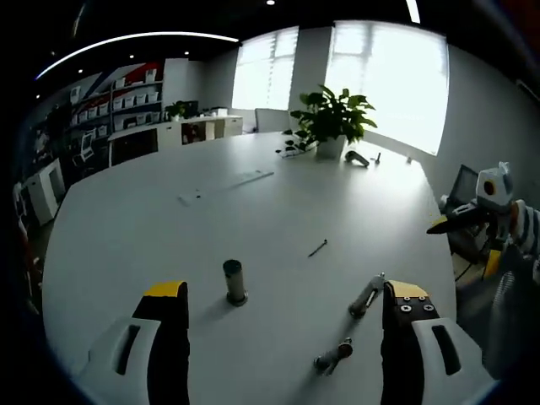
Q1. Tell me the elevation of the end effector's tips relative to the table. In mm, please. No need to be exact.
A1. I'd estimate 96 millimeters.

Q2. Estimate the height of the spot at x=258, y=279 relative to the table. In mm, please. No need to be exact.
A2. It's 0 millimeters up.

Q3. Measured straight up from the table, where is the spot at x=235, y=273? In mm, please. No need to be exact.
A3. It's 63 millimeters up.

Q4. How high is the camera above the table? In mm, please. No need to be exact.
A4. It's 205 millimeters up.

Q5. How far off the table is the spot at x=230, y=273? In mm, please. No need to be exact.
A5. Its height is 63 millimeters.

